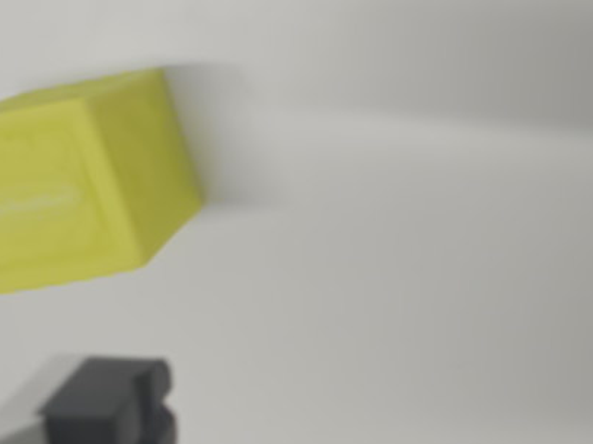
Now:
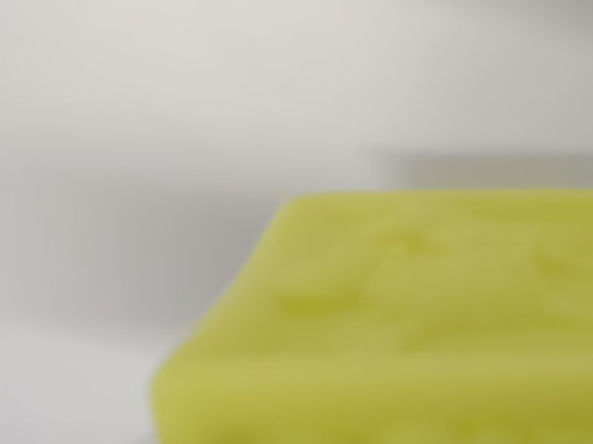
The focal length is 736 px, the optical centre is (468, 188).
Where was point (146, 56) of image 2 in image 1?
out of view
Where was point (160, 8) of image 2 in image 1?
out of view
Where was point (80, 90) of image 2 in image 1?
out of view
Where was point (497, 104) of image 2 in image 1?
[89, 62]
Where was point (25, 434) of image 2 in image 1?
out of view
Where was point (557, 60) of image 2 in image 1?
[111, 34]
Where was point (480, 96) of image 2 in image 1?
[80, 60]
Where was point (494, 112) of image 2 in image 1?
[90, 67]
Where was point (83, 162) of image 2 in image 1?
out of view
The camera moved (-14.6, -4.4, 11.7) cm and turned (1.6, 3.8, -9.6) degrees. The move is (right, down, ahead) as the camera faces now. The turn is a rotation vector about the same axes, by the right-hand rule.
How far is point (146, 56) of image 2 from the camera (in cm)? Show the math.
In image 1: out of view, so can't triangulate
Depth by eye ≈ 13.3 cm
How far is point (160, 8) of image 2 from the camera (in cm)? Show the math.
In image 1: out of view, so can't triangulate
Depth by eye ≈ 13.1 cm
